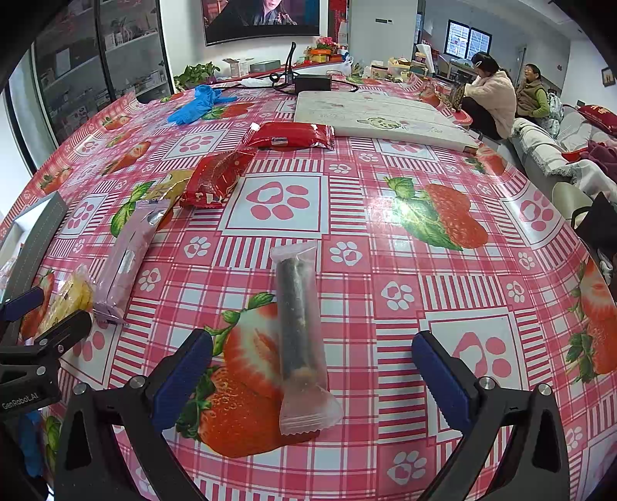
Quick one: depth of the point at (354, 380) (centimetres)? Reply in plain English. The camera is separated from the point at (354, 380) by 10.0 centimetres.
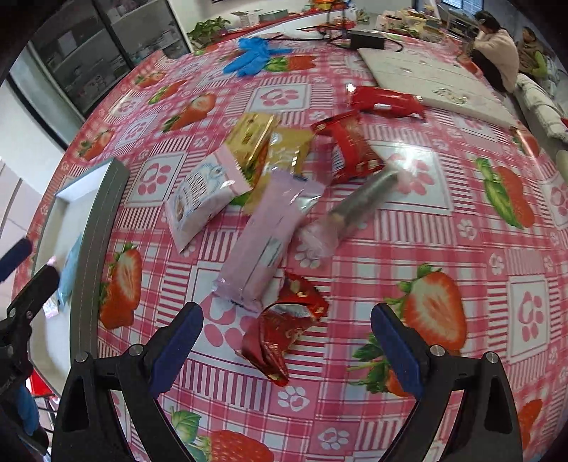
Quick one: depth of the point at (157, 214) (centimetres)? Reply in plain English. The camera is separated from the point at (157, 214) by 18.0 centimetres.
